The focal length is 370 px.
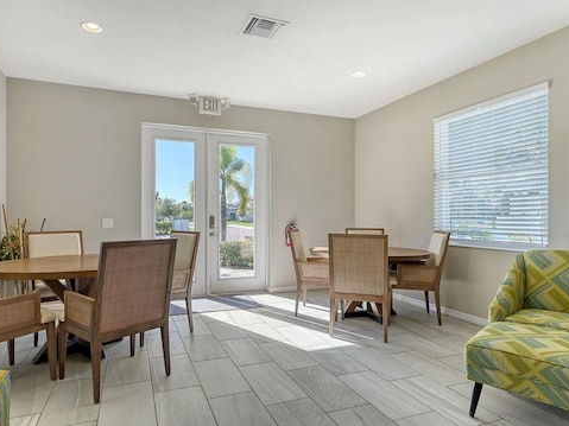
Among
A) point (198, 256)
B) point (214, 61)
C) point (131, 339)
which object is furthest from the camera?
point (198, 256)

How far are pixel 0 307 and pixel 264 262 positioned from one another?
139 inches

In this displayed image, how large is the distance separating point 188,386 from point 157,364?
17.8 inches

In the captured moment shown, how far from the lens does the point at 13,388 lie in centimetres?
227

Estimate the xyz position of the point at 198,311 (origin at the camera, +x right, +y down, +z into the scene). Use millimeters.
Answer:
(-976, 1119, 4203)

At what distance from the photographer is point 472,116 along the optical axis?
3.98 meters

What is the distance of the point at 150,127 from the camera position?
15.4 ft

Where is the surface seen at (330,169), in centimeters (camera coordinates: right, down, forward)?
(69, -66, 566)

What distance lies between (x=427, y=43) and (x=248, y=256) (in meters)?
3.37

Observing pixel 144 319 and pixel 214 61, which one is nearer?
pixel 144 319

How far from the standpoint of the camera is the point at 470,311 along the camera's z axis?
3.94 meters

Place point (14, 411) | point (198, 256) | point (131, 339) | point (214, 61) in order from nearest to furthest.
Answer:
1. point (14, 411)
2. point (131, 339)
3. point (214, 61)
4. point (198, 256)

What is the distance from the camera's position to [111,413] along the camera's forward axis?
202 centimetres

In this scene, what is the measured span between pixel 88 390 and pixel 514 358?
243 centimetres

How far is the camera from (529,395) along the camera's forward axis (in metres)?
1.95

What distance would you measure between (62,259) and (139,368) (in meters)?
1.10

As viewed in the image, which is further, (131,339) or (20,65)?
(20,65)

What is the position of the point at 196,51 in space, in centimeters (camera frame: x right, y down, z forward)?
(-82, -150, 343)

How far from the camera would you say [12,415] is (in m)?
1.96

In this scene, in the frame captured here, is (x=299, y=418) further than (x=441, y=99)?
No

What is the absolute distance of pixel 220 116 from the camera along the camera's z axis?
4.99 meters

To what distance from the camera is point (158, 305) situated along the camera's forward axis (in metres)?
2.44

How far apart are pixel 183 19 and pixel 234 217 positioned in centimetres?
280
